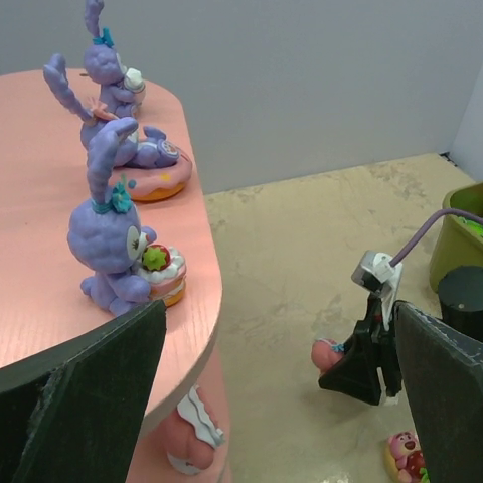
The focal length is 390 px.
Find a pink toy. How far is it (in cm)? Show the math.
Position in the image: (191, 437)
Opposite edges: (164, 445), (217, 419)
Span in the image = sqrt((217 - 164)^2 + (445 - 419)^2) = 59 px
True span ≈ 3.9 cm
Distance = focal length * true span / span in the image = 390 * 3.9 / 59 = 25.8 cm
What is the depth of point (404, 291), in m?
0.703
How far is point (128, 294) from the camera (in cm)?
16.9
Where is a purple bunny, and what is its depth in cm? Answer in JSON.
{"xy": [107, 235], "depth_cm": 15.5}
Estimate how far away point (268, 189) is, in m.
0.907
